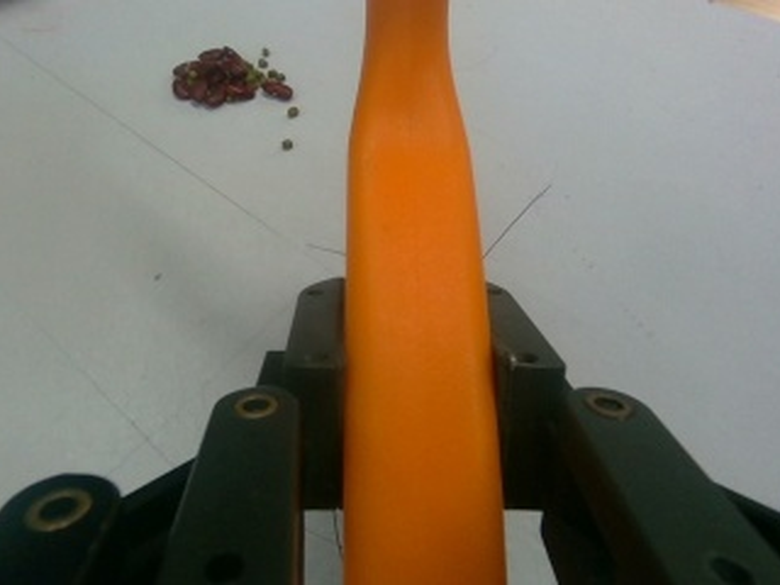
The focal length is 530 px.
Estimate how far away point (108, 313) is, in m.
0.207
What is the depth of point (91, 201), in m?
0.238
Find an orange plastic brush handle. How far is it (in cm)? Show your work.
Location: (418, 244)
Edge pixels: (345, 295), (486, 290)
Apparent size = sqrt((486 - 345)^2 + (295 - 290)^2) = 141 px
True size: about 2.3 cm
Distance = focal length * true size / apparent size = 530 * 2.3 / 141 = 8.6 cm
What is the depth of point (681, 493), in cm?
5.5
